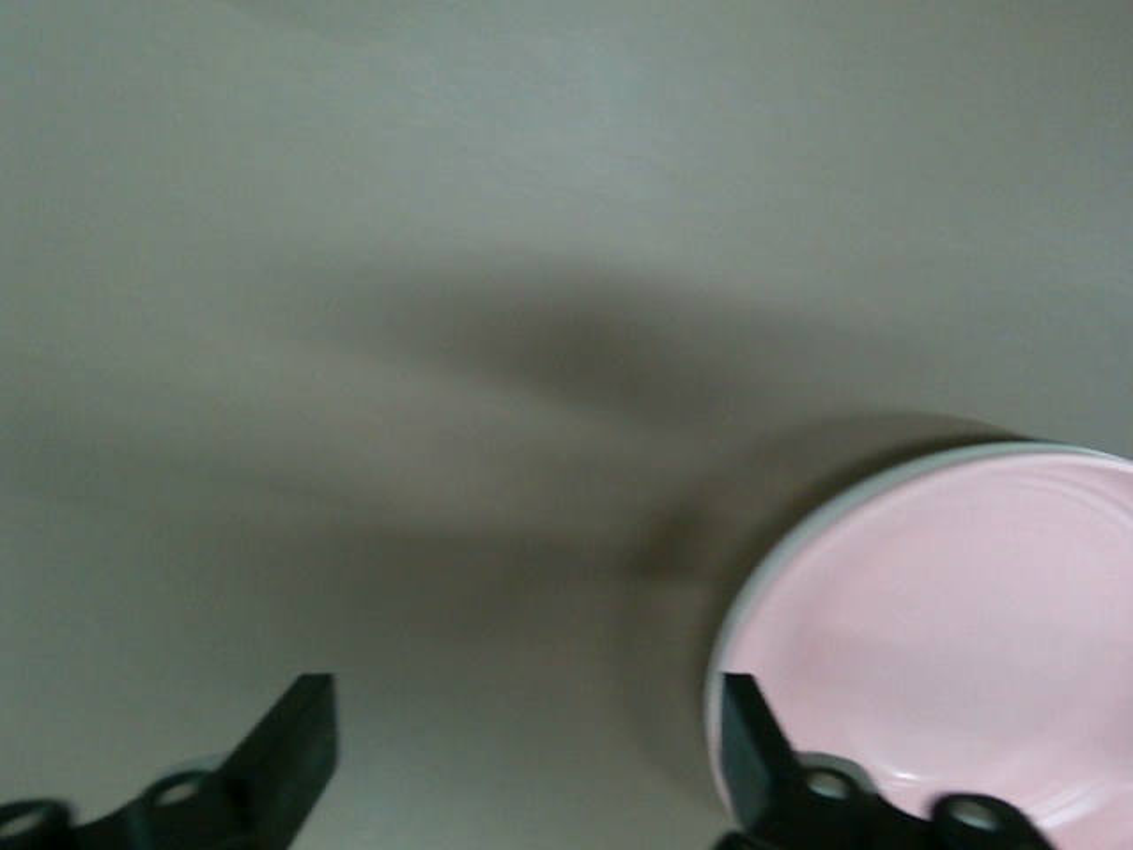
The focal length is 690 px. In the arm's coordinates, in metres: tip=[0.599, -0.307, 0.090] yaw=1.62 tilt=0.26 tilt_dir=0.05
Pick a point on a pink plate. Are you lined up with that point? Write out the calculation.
Pink plate: at (933, 633)
Where the gripper would land: (543, 512)
Offset right in the image: about 0.149 m
Offset up in the image: about -0.049 m
Image right, in the arm's axes = (cos(yaw), sin(yaw)) = (cos(1.62), sin(1.62)) = (-0.049, 0.999)
Image up, in the arm's axes = (-sin(yaw), cos(yaw)) = (-0.999, -0.049)
Move = offset right * image right + offset up * image up = 0.149 * (-0.049, 0.999) + (-0.049) * (-0.999, -0.049) = (0.042, 0.151) m
Target = tip + move = (0.599, -0.307) + (0.042, 0.151) = (0.641, -0.156) m
Length of the move = sqrt(0.042^2 + 0.151^2) = 0.157 m
Lined up (within 0.02 m)? 0.157 >= 0.02, so no
